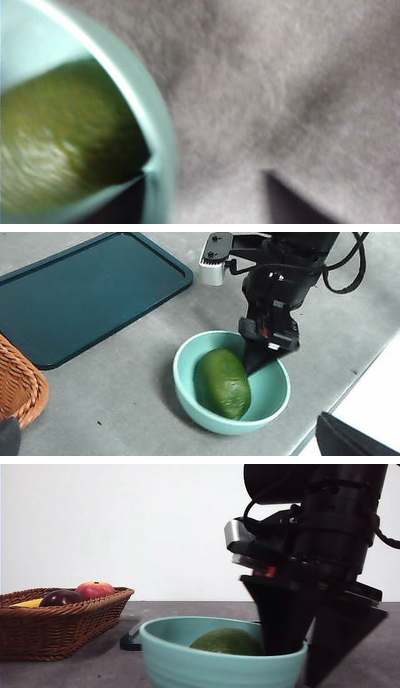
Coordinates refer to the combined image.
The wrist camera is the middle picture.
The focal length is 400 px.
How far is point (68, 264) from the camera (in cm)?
57.2
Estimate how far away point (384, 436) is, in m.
0.451
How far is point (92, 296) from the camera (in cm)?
53.6
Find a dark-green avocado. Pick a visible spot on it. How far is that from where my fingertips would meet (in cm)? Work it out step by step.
Where the fingertips would meet: pixel (173, 425), depth ≈ 12.3 cm
Dark-green avocado: pixel (222, 383), depth ≈ 40.8 cm
Ahead = object depth − fingertip depth = 40.8 − 12.3 = 28.5 cm
Right of the fingertips ≈ 5.3 cm
Down from the fingertips ≈ 2.5 cm
Total distance = √(ahead² + right² + down²) = √(28.5² + 5.3² + 2.5²) = 29.1 cm
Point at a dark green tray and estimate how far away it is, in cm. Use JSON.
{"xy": [85, 289], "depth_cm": 54.3}
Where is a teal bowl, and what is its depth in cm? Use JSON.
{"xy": [181, 375], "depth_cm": 44.1}
